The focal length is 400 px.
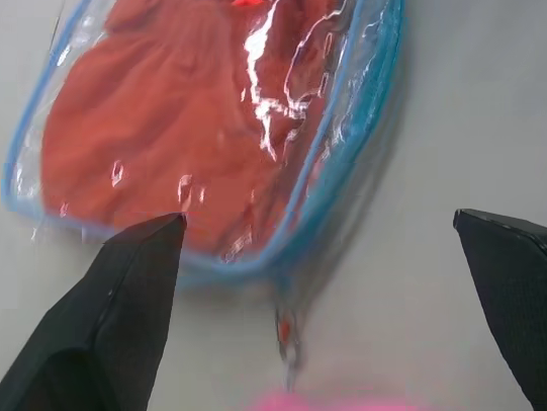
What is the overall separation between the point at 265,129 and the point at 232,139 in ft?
0.056

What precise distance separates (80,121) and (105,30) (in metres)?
0.059

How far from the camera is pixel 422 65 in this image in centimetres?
20.0

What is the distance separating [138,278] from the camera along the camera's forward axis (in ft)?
0.233

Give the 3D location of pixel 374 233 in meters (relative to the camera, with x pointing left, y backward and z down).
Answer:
(-0.047, -0.185, 0.013)

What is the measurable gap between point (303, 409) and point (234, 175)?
106mm

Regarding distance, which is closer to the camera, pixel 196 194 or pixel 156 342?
pixel 156 342

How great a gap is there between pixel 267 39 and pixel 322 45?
0.028 metres

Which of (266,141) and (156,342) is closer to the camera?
(156,342)

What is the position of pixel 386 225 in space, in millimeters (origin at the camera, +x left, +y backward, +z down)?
(-52, -184, 9)

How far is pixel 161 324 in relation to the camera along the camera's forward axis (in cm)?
8.1

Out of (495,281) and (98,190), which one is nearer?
(495,281)

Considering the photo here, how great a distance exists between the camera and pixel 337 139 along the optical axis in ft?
0.581

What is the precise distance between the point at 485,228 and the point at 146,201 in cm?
15.4

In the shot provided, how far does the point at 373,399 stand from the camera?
161mm

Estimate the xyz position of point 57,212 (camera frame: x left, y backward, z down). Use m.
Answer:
(0.114, -0.209, 0.003)

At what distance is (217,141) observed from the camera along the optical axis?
0.193 meters

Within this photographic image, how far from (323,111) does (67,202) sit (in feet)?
0.454

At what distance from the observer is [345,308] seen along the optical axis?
179 millimetres

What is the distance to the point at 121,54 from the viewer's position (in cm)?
23.0

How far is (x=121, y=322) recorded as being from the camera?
0.065 meters
